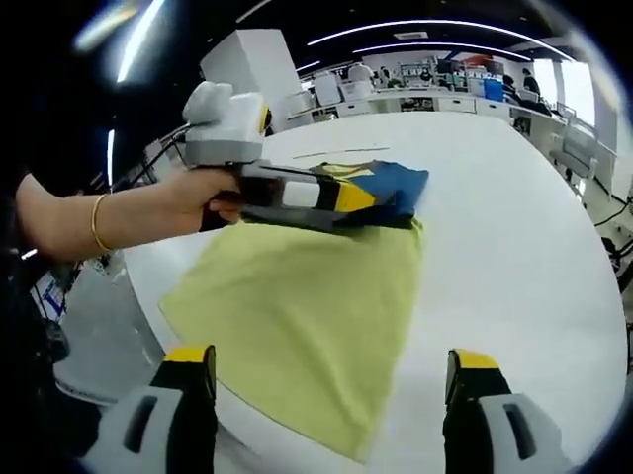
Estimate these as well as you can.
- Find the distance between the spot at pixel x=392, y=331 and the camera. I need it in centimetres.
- Approximately 15.4 centimetres.
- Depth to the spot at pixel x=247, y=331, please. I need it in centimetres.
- 19.3 centimetres.
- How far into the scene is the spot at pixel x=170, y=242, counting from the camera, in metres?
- Roughly 0.450 metres from the viewpoint.
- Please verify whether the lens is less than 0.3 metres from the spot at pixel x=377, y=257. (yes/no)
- yes
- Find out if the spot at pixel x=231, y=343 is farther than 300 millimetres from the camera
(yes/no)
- no
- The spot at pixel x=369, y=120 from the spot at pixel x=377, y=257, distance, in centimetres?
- Roughly 79.4 centimetres.
